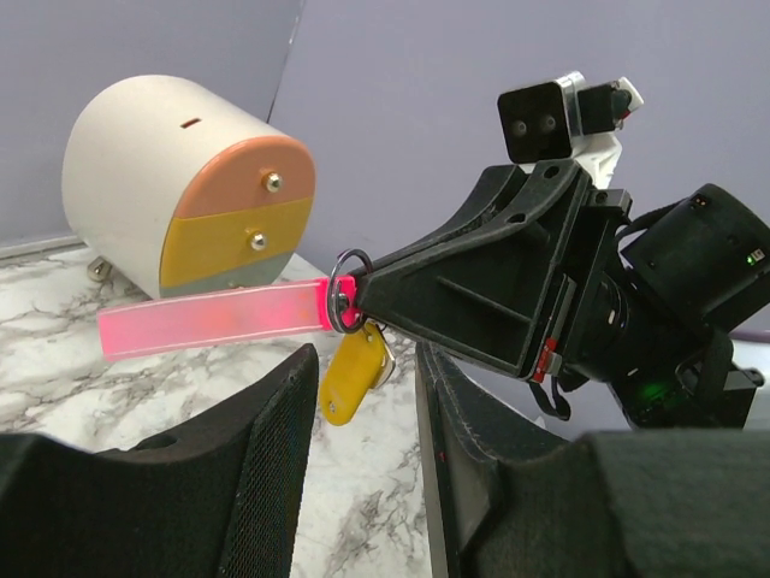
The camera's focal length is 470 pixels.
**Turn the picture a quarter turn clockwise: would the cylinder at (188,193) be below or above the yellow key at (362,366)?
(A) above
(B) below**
A

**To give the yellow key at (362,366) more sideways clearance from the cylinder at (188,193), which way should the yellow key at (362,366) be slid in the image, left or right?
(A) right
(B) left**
A

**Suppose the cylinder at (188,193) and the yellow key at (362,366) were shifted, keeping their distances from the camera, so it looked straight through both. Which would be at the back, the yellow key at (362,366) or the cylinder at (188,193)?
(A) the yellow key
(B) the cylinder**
B

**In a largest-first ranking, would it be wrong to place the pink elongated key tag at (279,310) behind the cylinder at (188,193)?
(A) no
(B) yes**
A

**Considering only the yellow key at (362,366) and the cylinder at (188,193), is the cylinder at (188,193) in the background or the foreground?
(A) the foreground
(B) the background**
B

